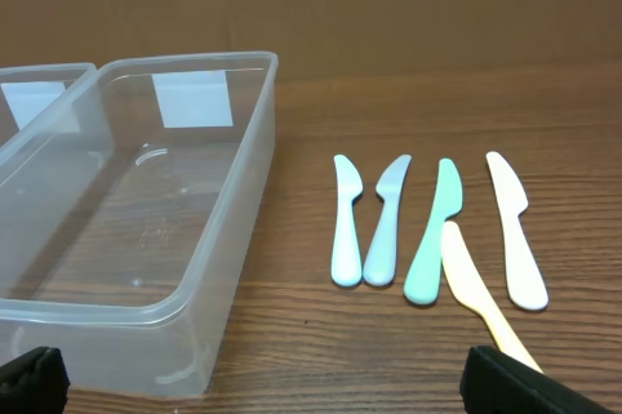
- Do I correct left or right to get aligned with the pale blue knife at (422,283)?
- The answer is right.
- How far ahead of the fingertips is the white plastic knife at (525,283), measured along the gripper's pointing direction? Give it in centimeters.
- It's 16.6cm.
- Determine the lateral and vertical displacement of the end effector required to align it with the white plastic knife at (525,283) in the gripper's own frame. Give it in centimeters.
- Move the gripper 18.0cm to the right and 9.0cm down.
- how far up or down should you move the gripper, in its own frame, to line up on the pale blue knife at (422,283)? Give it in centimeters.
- The gripper's vertical error to the pale blue knife at (422,283), expressed in its own frame, is 9.5cm down.
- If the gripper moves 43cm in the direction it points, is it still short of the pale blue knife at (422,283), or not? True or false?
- False.
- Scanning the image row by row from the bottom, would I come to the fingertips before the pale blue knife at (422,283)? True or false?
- True.
